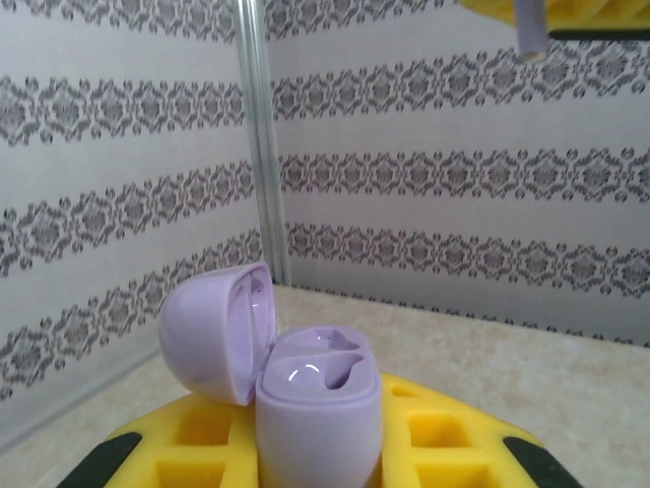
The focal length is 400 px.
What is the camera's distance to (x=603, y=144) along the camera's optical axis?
0.51m

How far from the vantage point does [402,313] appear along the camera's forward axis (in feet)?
2.06

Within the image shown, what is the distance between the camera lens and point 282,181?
781 mm

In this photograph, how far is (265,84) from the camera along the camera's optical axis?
723mm

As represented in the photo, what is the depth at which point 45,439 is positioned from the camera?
425mm

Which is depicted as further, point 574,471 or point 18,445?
point 18,445

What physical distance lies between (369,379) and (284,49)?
2.380ft

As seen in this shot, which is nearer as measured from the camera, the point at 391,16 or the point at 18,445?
the point at 18,445

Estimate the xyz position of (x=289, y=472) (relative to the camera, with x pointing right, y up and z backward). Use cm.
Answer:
(-0.4, -3.4, -6.1)

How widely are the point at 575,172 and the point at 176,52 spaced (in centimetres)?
59.5

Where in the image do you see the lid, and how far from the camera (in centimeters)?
(218, 329), 6.3 centimeters

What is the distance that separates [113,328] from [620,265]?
2.294 feet

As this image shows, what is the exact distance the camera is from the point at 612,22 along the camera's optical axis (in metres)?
0.10

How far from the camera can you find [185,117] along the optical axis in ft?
2.04

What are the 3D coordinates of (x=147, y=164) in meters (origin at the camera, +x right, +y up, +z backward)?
(-0.245, 0.120, -0.572)

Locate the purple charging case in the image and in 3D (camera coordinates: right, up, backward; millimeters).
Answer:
[316, 408], at (0, -23, -58)

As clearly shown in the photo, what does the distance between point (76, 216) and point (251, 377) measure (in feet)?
1.68

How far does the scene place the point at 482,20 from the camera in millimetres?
531

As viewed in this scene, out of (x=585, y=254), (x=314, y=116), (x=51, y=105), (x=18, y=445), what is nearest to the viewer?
(x=18, y=445)
